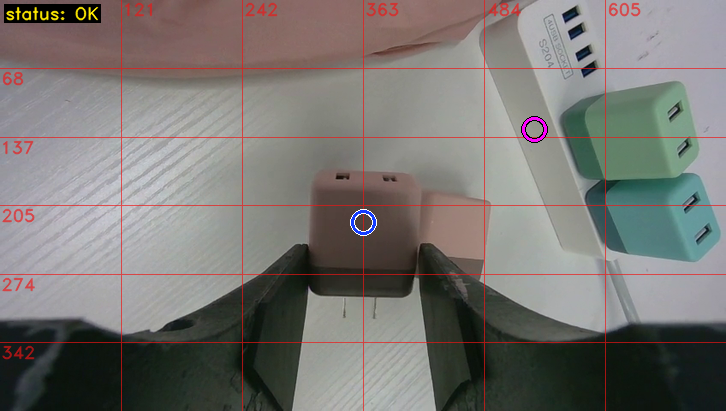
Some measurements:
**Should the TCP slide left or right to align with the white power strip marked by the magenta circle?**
right

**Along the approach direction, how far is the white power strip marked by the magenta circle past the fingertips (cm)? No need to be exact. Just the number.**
9

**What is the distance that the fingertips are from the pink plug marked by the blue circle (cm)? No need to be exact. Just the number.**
2

